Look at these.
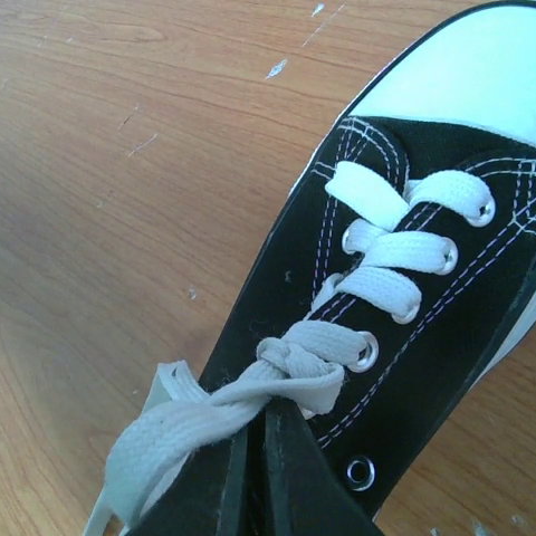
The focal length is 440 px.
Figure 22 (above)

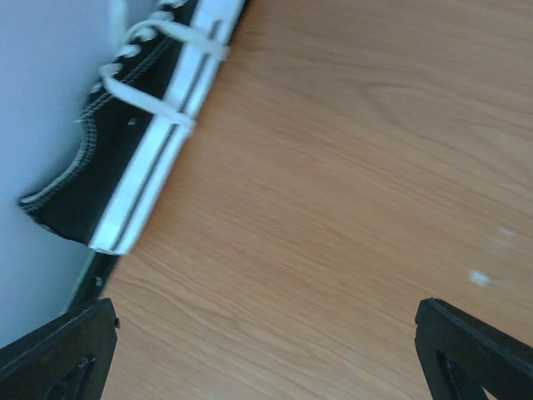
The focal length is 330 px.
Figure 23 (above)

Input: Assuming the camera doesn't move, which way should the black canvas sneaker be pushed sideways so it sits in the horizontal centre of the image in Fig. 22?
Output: Left.
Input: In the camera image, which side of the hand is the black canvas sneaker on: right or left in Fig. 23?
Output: Left.
